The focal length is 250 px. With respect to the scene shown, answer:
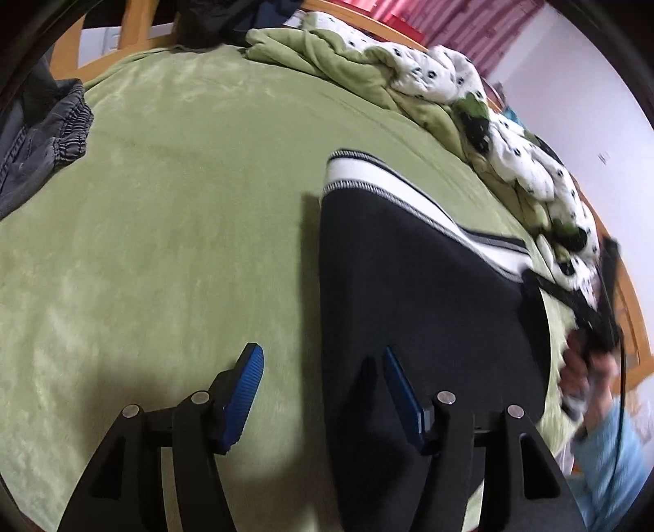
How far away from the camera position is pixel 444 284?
0.608 ft

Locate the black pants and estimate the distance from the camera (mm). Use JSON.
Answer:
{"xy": [409, 295], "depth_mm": 171}

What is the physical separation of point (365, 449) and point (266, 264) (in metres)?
0.142

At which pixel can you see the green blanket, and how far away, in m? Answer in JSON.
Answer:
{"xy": [184, 205], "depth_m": 0.178}

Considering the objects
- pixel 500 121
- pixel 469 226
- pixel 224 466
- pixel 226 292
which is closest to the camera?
pixel 224 466

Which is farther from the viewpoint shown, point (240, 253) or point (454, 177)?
point (454, 177)

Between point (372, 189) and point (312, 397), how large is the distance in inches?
6.23

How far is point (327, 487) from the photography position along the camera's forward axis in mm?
120

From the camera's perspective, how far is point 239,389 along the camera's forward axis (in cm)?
8.5

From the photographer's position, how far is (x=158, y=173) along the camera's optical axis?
18.0 cm

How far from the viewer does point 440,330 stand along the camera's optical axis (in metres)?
0.173

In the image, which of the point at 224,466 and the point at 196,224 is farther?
the point at 196,224

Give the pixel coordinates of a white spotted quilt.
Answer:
[450,78]

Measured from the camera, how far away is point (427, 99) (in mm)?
524

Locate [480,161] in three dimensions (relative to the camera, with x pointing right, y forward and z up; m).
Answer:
(0.486, 0.603, 0.382)

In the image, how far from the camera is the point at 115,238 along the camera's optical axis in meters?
0.138

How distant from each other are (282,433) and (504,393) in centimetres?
19.3

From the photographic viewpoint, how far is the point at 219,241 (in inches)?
6.91

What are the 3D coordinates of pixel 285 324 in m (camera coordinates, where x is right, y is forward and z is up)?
(-0.026, 0.167, -0.027)

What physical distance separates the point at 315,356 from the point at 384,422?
6.3cm
